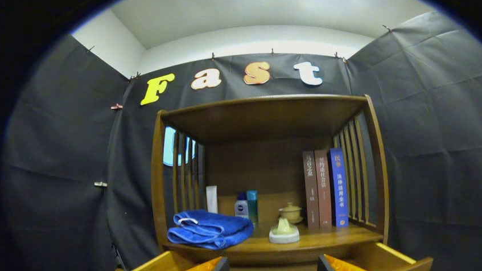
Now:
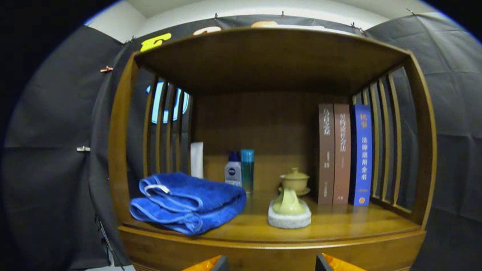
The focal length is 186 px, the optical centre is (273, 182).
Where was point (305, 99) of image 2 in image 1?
[295, 144]
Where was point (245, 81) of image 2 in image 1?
[245, 134]
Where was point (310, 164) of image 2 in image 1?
[302, 198]
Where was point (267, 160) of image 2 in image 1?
[268, 198]
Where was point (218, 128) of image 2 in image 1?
[227, 172]
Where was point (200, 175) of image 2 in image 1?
[215, 211]
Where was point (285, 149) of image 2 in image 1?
[281, 187]
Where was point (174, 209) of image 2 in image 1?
[204, 233]
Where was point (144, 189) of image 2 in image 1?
[178, 221]
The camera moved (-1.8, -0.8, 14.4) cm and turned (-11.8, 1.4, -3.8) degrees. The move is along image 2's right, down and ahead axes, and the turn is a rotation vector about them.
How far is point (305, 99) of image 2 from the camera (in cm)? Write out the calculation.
Match in image 1: (295, 144)
Lens distortion: too large to triangulate
Depth by eye: about 54.2 cm
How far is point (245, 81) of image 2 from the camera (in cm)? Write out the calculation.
Match in image 1: (245, 134)
Lens distortion: too large to triangulate
Depth by eye: about 44.3 cm
